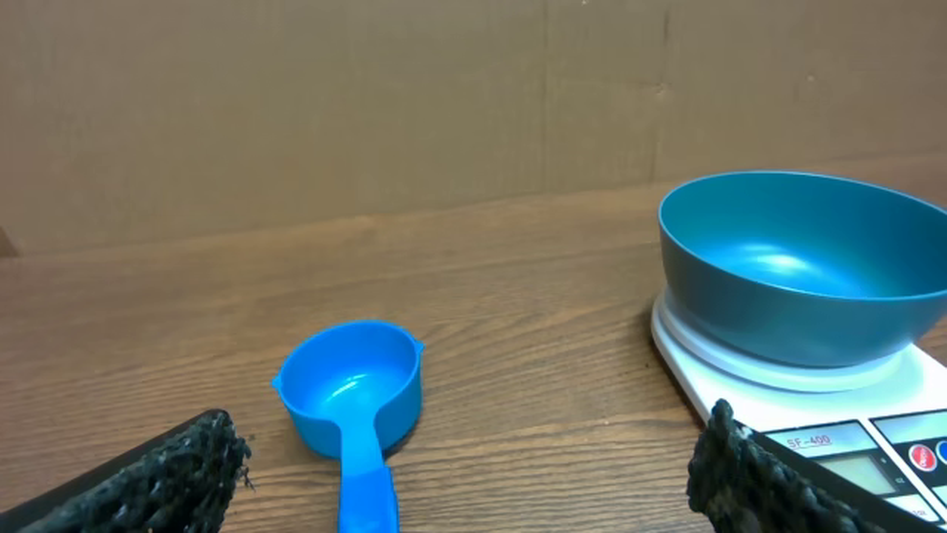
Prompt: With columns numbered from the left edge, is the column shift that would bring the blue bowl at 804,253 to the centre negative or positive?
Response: negative

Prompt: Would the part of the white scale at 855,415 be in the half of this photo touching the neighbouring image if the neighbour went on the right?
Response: yes

